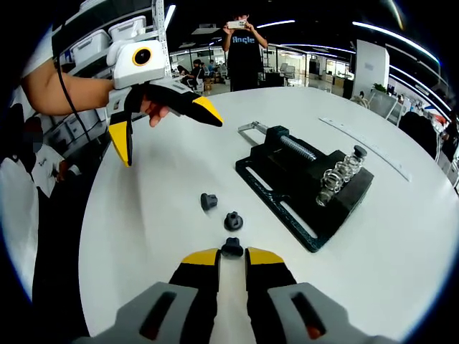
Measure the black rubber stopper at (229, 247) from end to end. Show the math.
Real size ≈ 1.7 cm
Edges: (221, 247), (242, 247)
Size in pixels = 242 − 221 = 21 px
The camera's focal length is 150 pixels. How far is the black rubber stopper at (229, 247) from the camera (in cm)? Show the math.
Distance from the camera = focal length × real size / size in pixels = 150 × 1.7 / 21 = 12.1 cm
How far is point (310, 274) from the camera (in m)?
0.099
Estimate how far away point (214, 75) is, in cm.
466.0
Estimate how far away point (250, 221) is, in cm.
14.8
